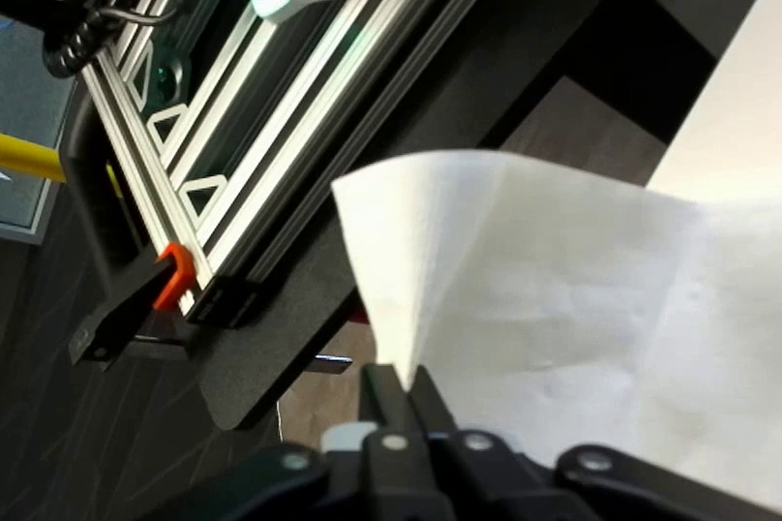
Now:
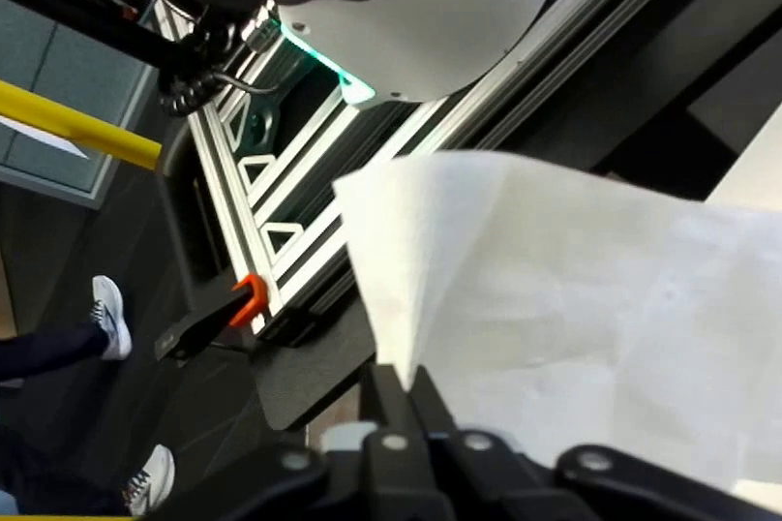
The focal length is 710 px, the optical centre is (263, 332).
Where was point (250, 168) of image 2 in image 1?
[160, 126]
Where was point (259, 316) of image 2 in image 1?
[187, 293]
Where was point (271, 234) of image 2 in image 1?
[191, 195]
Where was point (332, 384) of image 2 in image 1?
[283, 365]
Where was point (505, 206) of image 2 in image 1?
moved
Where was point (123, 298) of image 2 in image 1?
hidden
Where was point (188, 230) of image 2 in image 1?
[101, 214]
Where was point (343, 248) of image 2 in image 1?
[275, 192]
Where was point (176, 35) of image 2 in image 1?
out of view
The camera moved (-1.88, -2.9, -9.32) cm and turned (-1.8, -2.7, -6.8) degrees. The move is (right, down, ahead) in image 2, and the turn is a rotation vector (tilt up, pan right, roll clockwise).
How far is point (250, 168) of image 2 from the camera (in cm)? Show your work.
In image 1: (160, 126)
Lens distortion: small
Corrected for the turn = (160, 126) rotated by (1.8, 2.7, 6.8) degrees = (220, 94)
Shift in y = 94 - 168 = -74 px
Pixels from centre = 94 - 332 = -238 px
Depth = (focal length * move down - pixels from centre * move ahead) / shift = (710 * (-2.9) - (-238) * (-9.32)) / (-74) = (-2059 - 2218.16) / (-74) = -4277.16 / (-74) = 57.8 cm
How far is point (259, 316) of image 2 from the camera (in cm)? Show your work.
In image 1: (187, 293)
Lens distortion: small
Corrected for the turn = (187, 293) rotated by (1.8, 2.7, 6.8) degrees = (227, 264)
Shift in y = 264 - 316 = -52 px
Pixels from centre = 264 - 332 = -68 px
Depth = (focal length * move down - pixels from centre * move ahead) / shift = (710 * (-2.9) - (-68) * (-9.32)) / (-52) = (-2059 - 633.76) / (-52) = -2692.76 / (-52) = 51.8 cm
